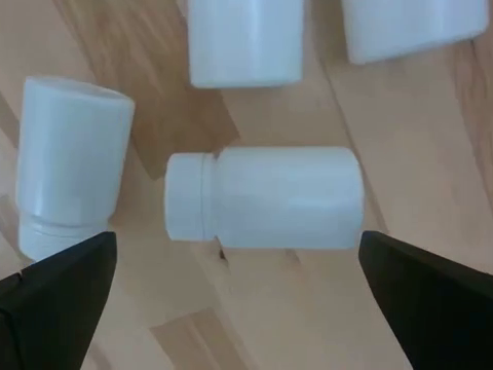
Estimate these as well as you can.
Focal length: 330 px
Q1. Is the cap at 189,225 over to the right of my hand?
A1. no

Q2. Is the shortest distance from the bottle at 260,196 to the gripper's pointing ray greater than 3 cm?
A2. no

Q3. Does a forward move of 3 cm take the gripper's fingertips past the bottle?
A3. yes

